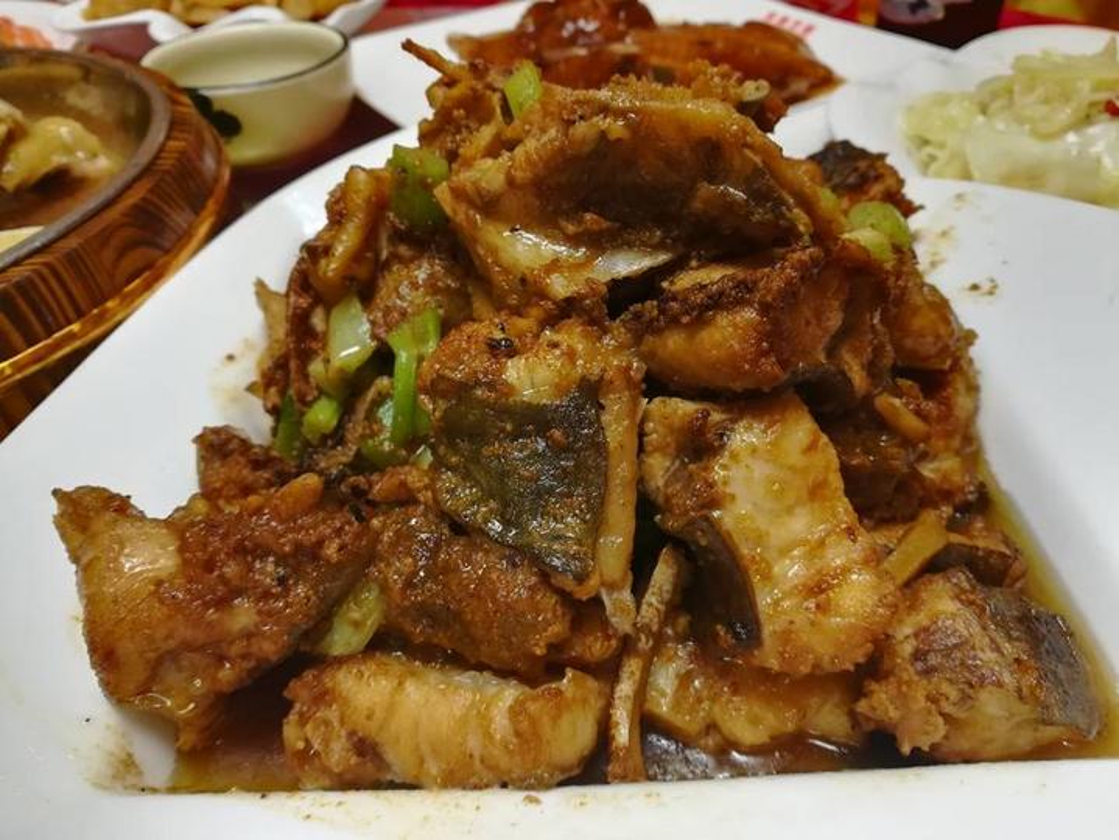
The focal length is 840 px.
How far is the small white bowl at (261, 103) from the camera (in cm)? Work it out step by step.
Opposite edges: (141, 64), (351, 64)
Physical size ≈ 12.5 cm
Apparent size = 351 - 141 = 210 px
Depth = focal length × physical size / apparent size = 840 × 12.5 / 210 = 50.0 cm
